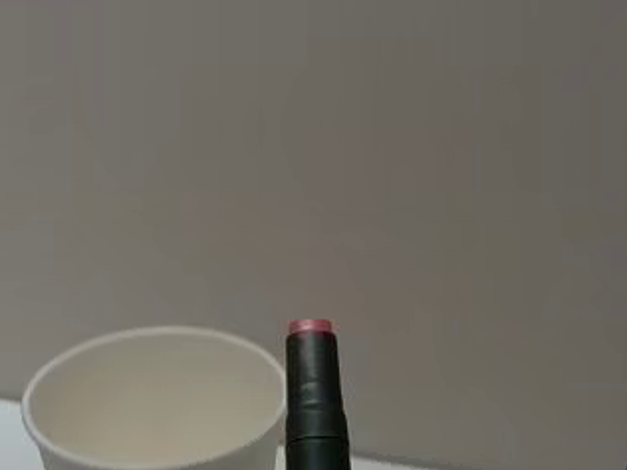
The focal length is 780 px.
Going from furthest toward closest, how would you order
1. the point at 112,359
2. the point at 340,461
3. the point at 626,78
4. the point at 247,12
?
the point at 247,12, the point at 626,78, the point at 112,359, the point at 340,461

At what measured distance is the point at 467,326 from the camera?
14.14 inches

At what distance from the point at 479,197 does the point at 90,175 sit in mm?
187

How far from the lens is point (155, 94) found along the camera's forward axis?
0.36 metres

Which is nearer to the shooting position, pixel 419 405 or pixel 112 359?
pixel 112 359

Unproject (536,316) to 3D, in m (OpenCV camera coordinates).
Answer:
(0.100, 0.037, 0.349)

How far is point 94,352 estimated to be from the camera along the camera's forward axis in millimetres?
280

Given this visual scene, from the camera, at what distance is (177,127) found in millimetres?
365

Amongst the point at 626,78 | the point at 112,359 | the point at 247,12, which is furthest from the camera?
the point at 247,12

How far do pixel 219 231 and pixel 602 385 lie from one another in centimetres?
19.1

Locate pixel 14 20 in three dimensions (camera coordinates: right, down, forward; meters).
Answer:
(-0.139, -0.099, 0.368)

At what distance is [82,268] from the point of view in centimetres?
40.6

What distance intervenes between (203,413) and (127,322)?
0.13m

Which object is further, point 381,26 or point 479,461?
point 479,461

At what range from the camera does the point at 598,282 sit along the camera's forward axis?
0.34 meters

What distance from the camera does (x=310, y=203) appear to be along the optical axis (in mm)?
360

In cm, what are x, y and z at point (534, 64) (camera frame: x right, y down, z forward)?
(8.7, -6.7, 31.4)

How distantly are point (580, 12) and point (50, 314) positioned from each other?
299mm

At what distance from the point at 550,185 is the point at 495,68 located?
0.05m

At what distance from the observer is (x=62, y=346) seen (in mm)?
426

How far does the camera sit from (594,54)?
1.006 ft

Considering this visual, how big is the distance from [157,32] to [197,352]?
0.489 ft

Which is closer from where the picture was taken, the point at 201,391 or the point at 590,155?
the point at 201,391
